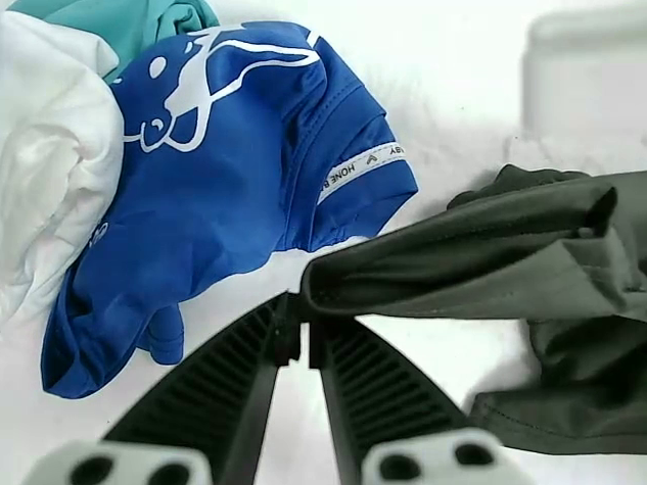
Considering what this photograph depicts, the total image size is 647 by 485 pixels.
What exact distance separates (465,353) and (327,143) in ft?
0.46

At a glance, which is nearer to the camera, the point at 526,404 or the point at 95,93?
the point at 95,93

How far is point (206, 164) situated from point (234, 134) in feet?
0.06

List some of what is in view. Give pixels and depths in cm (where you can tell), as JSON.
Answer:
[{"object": "dark shirt", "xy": [476, 254]}, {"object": "white shirt", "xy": [48, 161], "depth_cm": 18.7}, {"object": "blue shirt", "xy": [231, 151], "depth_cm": 19.8}, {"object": "teal shirt", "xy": [109, 19], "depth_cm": 23.2}]

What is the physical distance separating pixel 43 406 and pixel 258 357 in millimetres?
251

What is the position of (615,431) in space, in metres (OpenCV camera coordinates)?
(0.149, 0.096, 0.234)

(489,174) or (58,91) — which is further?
(489,174)

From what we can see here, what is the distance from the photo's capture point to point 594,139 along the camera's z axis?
0.24 metres

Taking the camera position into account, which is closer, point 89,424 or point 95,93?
point 95,93

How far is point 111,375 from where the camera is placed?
0.780 ft

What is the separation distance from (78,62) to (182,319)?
0.14 m

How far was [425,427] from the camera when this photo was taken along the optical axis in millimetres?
84

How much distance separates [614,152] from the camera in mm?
242

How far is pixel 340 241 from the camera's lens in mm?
248

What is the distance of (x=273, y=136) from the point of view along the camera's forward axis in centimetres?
21.9

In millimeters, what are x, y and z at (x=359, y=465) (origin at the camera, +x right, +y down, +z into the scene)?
(6, 37, 77)

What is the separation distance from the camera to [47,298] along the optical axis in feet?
0.81

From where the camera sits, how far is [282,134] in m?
0.23
